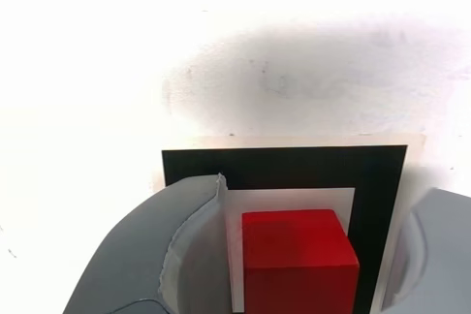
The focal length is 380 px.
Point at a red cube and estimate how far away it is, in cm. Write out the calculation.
Pixel: (299, 261)
Opposite edges: (244, 270), (357, 267)
Size in pixels = √((357 - 244)² + (270 - 267)²) = 113 px
Physical size ≈ 3.9 cm
Distance = focal length × physical size / size in pixels = 380 × 3.9 / 113 = 13.1 cm
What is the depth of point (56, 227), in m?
0.171
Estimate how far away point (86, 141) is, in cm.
15.0
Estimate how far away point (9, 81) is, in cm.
13.9
